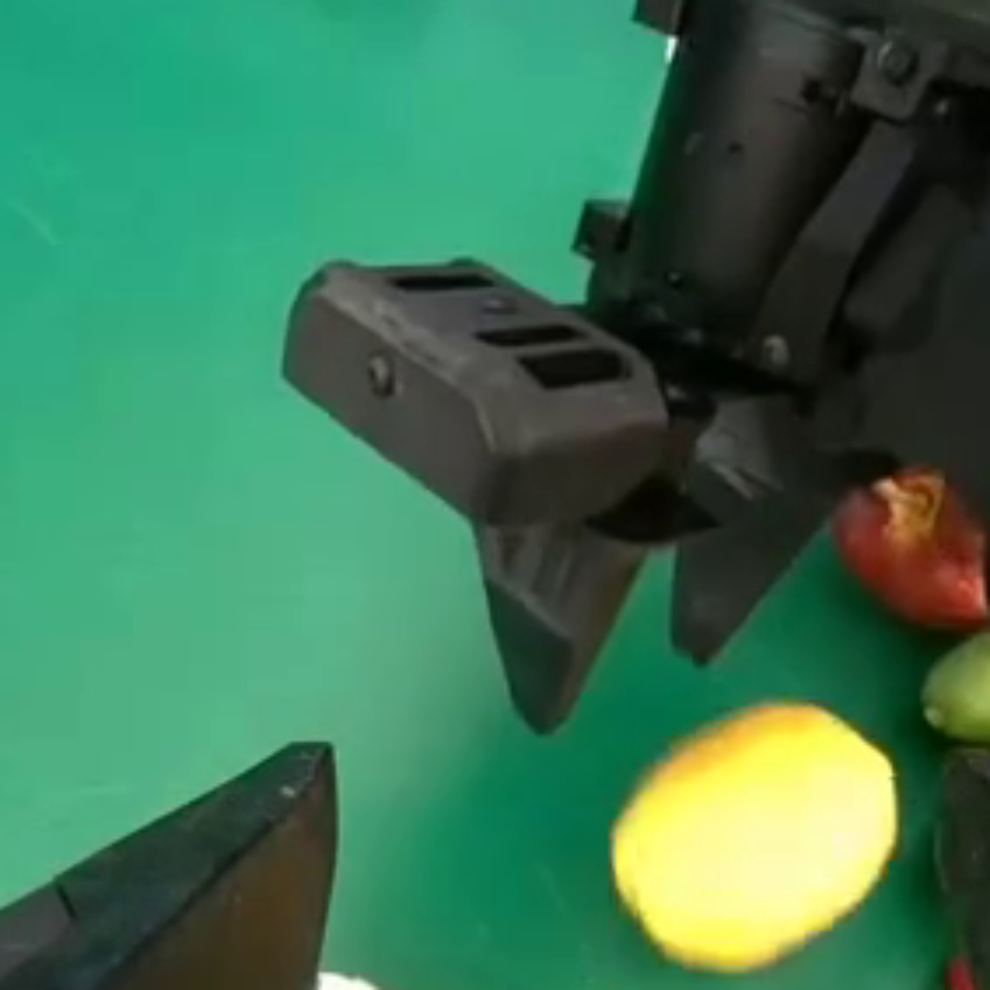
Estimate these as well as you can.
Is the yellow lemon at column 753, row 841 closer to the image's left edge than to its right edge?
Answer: no
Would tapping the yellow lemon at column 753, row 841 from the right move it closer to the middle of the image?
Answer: yes
